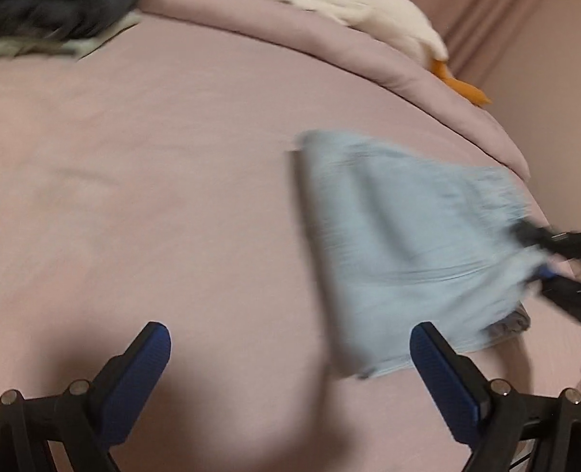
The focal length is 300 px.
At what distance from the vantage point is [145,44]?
29.7cm

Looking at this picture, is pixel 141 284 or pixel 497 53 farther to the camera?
pixel 497 53

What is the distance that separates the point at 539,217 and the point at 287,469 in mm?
851

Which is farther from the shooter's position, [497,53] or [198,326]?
[497,53]

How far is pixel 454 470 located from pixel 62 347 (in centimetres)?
27.9

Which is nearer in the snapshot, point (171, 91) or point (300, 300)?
point (300, 300)

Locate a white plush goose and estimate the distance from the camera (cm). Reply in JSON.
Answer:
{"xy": [341, 0], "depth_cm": 54.8}

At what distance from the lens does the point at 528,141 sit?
95.8 cm

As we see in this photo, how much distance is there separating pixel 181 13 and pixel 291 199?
42.4 cm

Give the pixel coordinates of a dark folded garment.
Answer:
(64, 0)

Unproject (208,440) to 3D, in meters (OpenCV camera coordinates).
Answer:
(-0.039, 0.096, 0.111)

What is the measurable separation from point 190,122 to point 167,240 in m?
0.121

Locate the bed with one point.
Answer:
(101, 168)

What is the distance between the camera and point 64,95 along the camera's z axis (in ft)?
0.624

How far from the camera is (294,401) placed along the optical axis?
141 millimetres

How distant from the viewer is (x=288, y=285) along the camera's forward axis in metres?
0.182

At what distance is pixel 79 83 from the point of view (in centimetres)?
20.8

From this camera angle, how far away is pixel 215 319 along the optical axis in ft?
0.490

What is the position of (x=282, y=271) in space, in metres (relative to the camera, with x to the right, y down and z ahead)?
(-0.005, 0.023, 0.185)

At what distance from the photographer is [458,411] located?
63 millimetres
